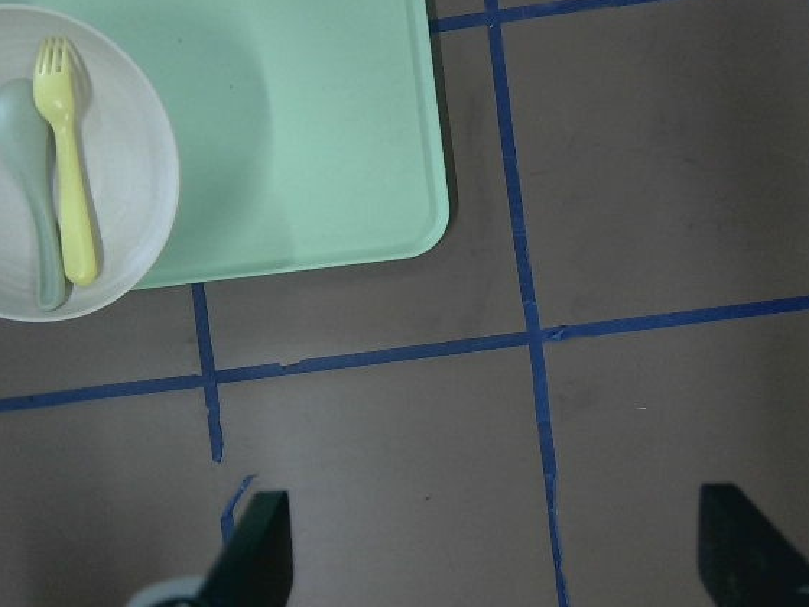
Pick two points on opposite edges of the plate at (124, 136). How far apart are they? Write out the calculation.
Real size ≈ 19.5 cm
Edge pixels: (77, 20), (77, 315)
Size in the image = 315 - 20 = 295 px
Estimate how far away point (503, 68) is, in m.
0.50
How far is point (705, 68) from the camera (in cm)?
49.2
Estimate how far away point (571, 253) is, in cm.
49.6
